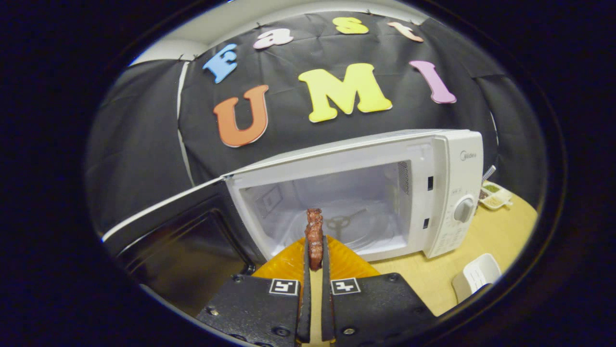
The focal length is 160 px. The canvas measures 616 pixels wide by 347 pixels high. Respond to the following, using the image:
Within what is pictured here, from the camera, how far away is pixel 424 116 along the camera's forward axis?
48.3 centimetres

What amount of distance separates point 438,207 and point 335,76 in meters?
0.656

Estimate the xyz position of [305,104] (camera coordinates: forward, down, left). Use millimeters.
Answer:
(570, -332, 18)

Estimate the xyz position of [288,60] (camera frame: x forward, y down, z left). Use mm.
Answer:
(534, -629, 100)

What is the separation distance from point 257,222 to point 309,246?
191 millimetres

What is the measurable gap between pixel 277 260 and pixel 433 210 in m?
0.234

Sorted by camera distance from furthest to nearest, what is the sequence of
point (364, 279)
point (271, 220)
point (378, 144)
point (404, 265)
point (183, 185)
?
1. point (183, 185)
2. point (271, 220)
3. point (404, 265)
4. point (378, 144)
5. point (364, 279)

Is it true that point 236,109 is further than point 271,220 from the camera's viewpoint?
Yes

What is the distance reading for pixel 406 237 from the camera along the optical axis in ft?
0.726

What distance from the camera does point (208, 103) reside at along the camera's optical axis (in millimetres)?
563

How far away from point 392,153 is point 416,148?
0.037 metres

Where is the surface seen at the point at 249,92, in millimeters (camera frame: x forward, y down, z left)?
(572, -440, 281)

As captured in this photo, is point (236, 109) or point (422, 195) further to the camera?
point (236, 109)

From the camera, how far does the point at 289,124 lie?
591mm

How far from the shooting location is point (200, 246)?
15.7cm

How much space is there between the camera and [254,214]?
28.2cm

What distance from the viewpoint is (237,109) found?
0.593 metres

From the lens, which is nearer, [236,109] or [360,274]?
[360,274]

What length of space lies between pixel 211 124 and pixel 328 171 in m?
0.698

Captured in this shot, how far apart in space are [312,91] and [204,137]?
559 mm

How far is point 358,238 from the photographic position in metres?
0.294

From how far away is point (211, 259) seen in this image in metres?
0.164

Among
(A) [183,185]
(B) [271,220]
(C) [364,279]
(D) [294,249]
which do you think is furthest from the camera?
(A) [183,185]
